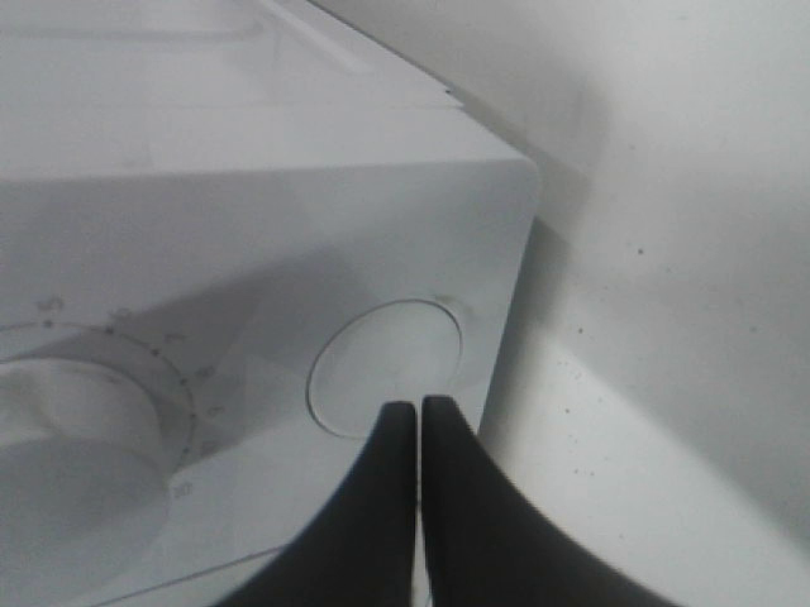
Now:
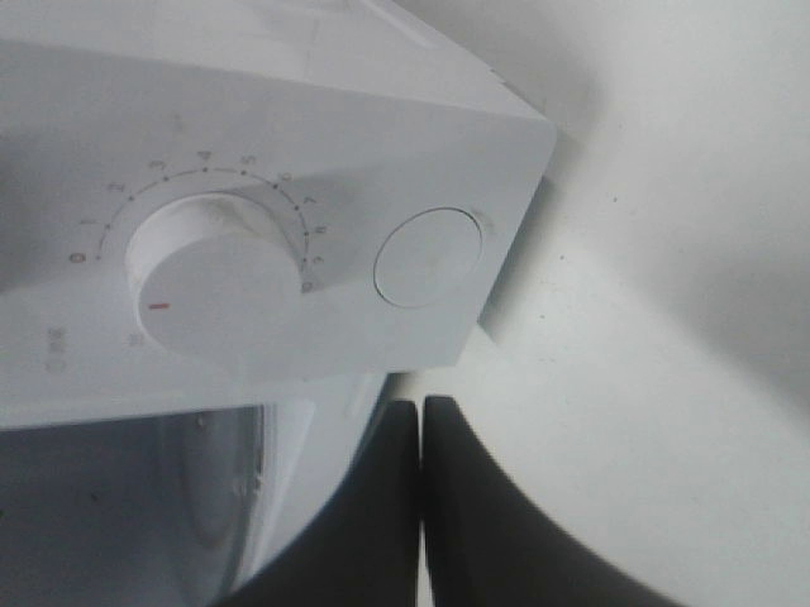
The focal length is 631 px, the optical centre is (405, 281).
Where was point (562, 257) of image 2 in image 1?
[581, 331]
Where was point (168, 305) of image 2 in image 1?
out of view
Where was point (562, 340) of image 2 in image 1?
[599, 448]
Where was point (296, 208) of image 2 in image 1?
[155, 352]
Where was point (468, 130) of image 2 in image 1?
[402, 194]
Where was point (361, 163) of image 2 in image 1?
[242, 272]
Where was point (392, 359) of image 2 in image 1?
hidden
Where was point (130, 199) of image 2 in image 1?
out of view
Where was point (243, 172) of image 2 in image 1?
[47, 323]
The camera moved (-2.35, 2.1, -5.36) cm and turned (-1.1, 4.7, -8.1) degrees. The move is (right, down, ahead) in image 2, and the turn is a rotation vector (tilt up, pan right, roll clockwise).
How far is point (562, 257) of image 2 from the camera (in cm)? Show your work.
Match in image 1: (581, 331)
Lens distortion: small
Corrected for the turn = (581, 331) rotated by (1.1, -4.7, 8.1) degrees = (519, 338)
Shift in y = 338 - 257 = 81 px
Pixels from centre = 338 - 281 = 57 px
Depth = (focal length * move down - pixels from centre * move ahead) / shift = (631 * 2.1 - 57 * (-5.36)) / 81 = (1325.1 - (-305.52)) / 81 = 1630.62 / 81 = 20.1 cm
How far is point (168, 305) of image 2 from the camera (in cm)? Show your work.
Match in image 1: out of view, so can't triangulate
Depth by eye ≈ 13.8 cm
